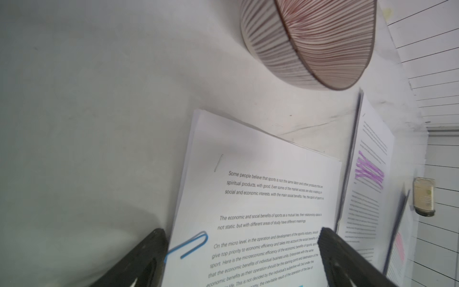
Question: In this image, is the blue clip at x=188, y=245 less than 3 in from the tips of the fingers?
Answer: Yes

